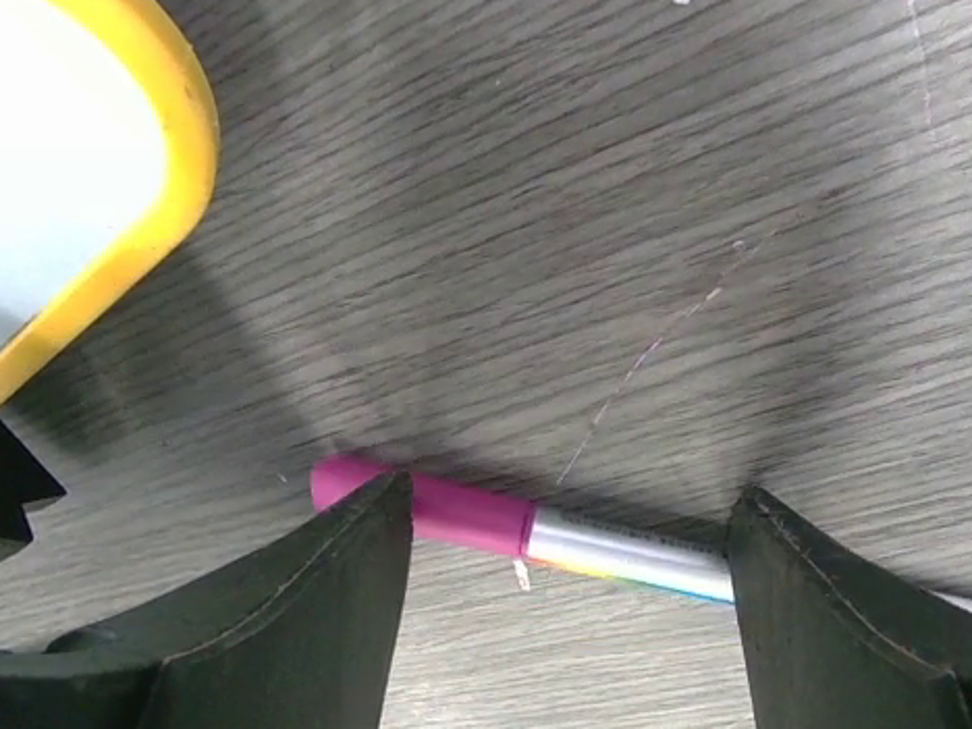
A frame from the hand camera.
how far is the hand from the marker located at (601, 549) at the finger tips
0.014 m

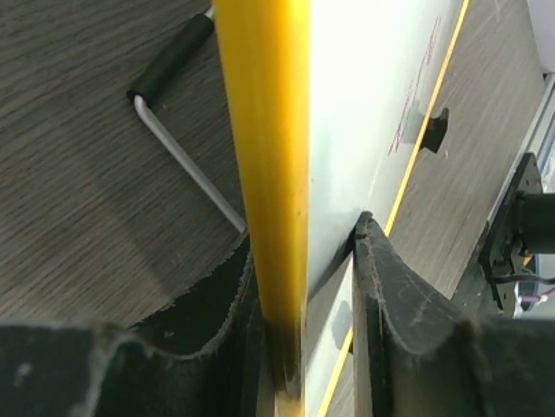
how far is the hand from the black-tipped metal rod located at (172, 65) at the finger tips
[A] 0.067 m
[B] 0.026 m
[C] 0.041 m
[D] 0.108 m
D

